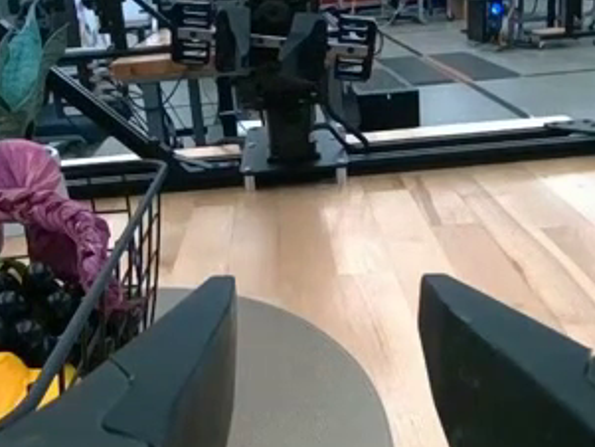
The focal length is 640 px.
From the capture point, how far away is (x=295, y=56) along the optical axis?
562mm

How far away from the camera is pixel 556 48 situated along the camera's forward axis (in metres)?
5.372

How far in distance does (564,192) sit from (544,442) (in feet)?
2.158

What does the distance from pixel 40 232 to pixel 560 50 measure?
5.723 meters

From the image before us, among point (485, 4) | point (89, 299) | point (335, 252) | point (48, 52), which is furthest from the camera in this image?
point (485, 4)

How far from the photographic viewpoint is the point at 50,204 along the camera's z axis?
1.188 feet

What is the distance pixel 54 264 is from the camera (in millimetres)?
367

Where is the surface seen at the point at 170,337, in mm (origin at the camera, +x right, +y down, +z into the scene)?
(-16, 14, 80)

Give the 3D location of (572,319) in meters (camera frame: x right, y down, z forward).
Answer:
(0.191, 0.066, 0.449)

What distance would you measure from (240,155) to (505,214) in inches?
14.27

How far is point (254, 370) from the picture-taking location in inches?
16.46

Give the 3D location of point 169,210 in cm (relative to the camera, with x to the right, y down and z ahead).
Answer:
(-14.8, -1.6, 72.5)

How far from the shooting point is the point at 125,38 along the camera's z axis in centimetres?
238.3

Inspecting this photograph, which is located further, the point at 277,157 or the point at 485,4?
the point at 485,4

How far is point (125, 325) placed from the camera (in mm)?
377

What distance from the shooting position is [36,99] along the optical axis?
687 mm

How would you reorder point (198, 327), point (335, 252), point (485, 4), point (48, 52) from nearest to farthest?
point (198, 327)
point (335, 252)
point (48, 52)
point (485, 4)

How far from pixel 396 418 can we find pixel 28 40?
584 millimetres

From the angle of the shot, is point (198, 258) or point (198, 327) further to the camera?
point (198, 258)

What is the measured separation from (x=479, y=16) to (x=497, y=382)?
5928 mm

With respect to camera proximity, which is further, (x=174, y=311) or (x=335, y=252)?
(x=335, y=252)

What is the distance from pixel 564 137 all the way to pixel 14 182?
667 mm

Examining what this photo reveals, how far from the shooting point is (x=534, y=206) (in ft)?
2.125
